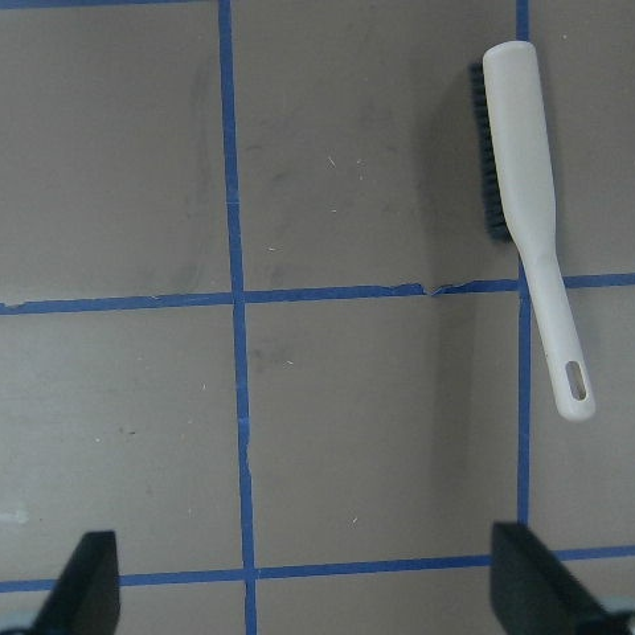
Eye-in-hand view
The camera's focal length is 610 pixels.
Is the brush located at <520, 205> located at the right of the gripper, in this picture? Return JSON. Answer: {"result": true}
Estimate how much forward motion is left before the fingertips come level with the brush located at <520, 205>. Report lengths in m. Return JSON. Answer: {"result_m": 0.305}
